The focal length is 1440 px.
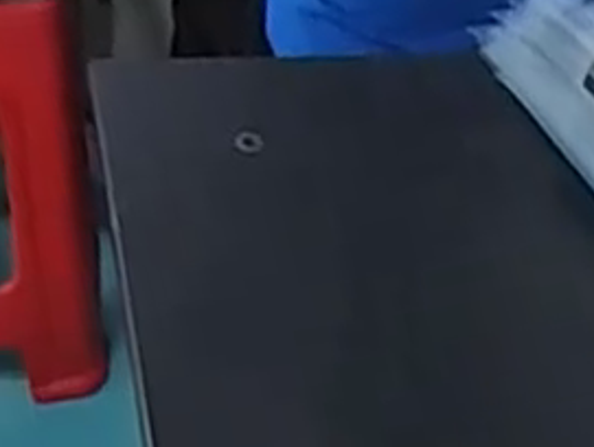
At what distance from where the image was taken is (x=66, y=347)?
1.50 m

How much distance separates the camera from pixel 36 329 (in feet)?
4.86

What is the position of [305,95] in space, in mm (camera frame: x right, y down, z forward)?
(4, -60, 678)

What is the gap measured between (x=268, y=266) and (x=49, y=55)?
0.69 metres

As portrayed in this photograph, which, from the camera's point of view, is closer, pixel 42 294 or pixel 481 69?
pixel 481 69

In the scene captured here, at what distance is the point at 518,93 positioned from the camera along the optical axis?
0.70 meters

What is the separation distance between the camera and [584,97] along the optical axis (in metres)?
0.69

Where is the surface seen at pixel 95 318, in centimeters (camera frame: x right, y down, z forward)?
(-21.1, 10.0, 150.7)

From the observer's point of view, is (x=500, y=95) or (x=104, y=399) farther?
(x=104, y=399)

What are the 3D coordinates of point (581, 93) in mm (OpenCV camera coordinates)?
(135, -62, 691)

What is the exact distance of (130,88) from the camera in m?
0.68

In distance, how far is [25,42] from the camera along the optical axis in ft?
4.17

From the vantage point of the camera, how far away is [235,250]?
64.9cm

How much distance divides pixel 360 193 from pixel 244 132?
0.201 ft

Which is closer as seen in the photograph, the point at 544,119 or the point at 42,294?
the point at 544,119

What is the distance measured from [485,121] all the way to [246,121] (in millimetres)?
111

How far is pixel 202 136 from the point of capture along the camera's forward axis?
667mm

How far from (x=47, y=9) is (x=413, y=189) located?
0.68m

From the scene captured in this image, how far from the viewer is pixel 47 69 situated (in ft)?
4.21

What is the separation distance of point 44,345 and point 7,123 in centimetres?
27.6

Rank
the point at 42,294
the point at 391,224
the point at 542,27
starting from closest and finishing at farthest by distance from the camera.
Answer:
the point at 391,224
the point at 542,27
the point at 42,294

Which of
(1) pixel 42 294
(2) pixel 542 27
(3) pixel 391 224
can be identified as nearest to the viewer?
(3) pixel 391 224

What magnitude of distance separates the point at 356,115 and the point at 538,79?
0.10 meters
